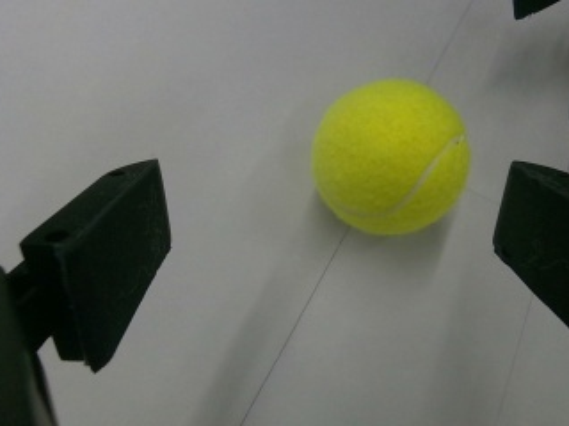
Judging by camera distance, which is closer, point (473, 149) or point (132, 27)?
point (473, 149)

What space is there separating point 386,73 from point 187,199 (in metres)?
0.142

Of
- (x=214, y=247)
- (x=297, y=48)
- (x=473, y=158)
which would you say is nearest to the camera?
(x=214, y=247)

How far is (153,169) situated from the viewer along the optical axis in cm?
9.3

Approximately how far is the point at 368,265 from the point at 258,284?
53 millimetres

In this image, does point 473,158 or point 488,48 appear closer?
point 473,158

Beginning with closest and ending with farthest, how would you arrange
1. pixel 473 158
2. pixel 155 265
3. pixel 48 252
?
pixel 48 252 → pixel 155 265 → pixel 473 158

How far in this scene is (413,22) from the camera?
25.5cm

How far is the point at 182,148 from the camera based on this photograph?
207 millimetres

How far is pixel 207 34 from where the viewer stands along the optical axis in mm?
242

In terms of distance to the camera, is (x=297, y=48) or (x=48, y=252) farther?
(x=297, y=48)

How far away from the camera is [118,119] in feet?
0.699

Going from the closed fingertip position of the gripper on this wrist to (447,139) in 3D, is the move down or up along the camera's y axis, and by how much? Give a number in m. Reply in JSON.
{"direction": "up", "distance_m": 0.023}

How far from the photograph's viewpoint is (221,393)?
15.8cm

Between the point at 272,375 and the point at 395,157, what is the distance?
0.102 m

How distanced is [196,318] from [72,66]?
6.54 inches

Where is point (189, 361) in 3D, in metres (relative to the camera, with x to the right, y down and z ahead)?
(-0.039, 0.062, 0.163)

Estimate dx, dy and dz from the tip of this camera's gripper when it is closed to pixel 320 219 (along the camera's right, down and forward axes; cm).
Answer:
(0.7, 0.8, 8.4)

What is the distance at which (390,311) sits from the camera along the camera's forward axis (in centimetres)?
17.3

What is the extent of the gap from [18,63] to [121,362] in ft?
0.603

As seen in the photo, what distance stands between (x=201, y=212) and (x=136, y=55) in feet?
0.369

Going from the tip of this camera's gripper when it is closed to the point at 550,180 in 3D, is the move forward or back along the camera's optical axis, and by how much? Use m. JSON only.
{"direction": "back", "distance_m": 0.032}

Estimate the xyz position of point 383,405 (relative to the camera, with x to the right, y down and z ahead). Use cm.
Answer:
(4.1, 8.0, 15.7)

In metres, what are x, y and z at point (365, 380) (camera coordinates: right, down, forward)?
(0.034, 0.071, 0.161)

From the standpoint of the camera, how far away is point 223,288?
17.6 cm

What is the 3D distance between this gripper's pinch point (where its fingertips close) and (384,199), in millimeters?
45

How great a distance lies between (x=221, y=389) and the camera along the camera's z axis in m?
0.158
